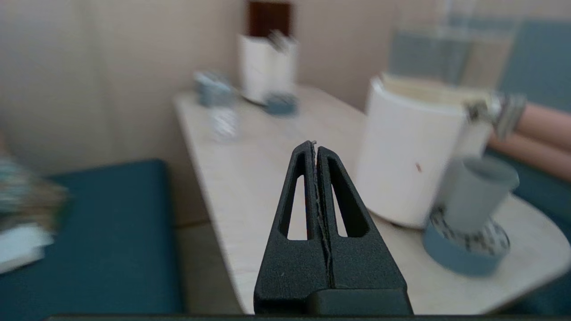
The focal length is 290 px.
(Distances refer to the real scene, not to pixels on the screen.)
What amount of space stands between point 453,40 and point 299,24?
105.5cm

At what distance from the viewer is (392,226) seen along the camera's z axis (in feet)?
1.855

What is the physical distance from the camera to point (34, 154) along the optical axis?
116.8 cm

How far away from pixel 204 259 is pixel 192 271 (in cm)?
8.3

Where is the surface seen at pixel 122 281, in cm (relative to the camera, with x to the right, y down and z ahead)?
(-43.4, 30.8, 76.2)

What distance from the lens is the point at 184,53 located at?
1.229 metres

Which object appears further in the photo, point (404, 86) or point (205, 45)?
point (205, 45)

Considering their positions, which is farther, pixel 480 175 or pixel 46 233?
pixel 46 233

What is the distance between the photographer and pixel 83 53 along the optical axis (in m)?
1.079

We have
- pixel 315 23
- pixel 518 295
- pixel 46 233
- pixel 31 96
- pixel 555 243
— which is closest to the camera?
pixel 518 295

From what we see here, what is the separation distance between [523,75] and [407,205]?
104.6cm

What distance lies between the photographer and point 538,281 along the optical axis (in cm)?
46.5

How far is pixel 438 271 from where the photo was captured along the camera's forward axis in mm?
471

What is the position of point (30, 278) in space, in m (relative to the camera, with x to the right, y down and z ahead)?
(-0.672, 0.298, 0.755)

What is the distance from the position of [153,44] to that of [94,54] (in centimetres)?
21.5

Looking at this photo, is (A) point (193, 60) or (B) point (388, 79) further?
(A) point (193, 60)

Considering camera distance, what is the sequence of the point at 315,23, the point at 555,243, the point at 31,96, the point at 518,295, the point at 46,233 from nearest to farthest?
the point at 518,295, the point at 555,243, the point at 46,233, the point at 31,96, the point at 315,23

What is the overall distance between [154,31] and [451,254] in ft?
4.069

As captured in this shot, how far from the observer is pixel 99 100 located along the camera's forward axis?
3.858 feet

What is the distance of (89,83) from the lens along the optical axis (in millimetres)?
1132

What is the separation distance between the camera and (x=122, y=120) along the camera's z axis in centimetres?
125.1

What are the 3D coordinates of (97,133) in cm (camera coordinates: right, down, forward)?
(-80.9, -13.7, 123.3)

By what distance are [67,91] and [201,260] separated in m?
0.930
